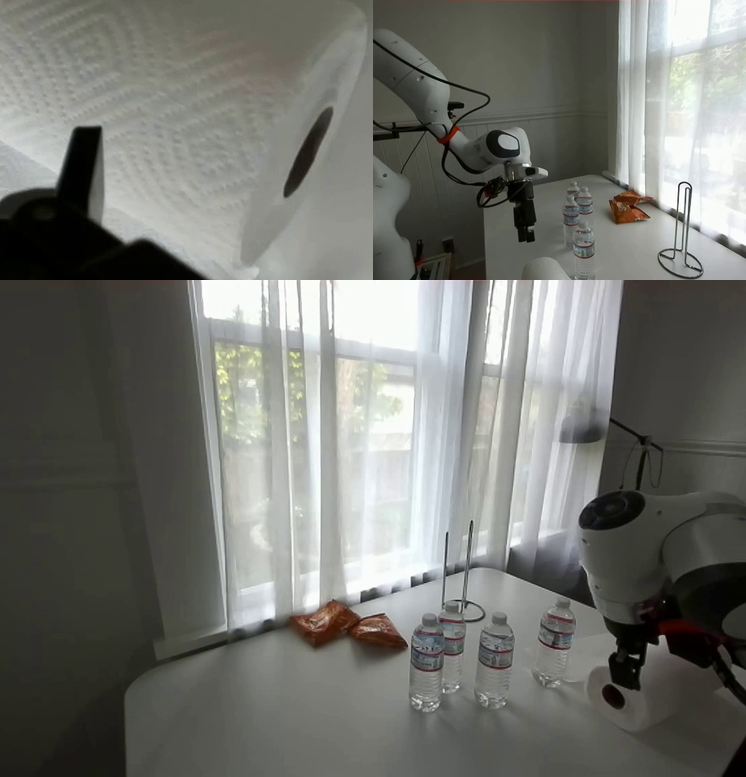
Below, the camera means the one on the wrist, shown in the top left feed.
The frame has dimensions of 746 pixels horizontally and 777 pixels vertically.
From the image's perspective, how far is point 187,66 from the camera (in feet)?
0.758

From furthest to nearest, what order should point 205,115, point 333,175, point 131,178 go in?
point 333,175, point 131,178, point 205,115

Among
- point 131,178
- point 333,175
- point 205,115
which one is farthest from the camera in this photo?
point 333,175

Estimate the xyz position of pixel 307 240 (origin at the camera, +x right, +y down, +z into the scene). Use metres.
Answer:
(0.066, 0.054, 0.356)

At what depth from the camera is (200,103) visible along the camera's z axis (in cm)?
22.8

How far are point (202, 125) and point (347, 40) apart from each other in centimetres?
7.3

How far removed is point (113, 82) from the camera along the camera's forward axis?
0.792 ft

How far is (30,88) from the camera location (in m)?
0.259

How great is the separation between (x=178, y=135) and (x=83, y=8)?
0.065 metres

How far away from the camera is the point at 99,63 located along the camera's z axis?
24.3cm

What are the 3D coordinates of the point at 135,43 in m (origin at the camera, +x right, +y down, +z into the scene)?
(-0.020, -0.037, 0.239)

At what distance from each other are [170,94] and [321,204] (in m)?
0.146

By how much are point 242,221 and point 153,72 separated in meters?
0.063

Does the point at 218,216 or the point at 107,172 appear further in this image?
the point at 107,172

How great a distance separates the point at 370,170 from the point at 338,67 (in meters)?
0.085

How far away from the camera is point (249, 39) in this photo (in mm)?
230

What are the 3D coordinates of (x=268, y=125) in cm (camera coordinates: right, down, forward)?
(2.8, -0.5, 22.0)

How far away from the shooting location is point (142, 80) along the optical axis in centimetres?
23.7

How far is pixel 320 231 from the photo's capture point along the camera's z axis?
350mm

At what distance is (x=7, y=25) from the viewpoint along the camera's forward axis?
258mm

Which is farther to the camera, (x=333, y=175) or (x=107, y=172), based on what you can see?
(x=333, y=175)
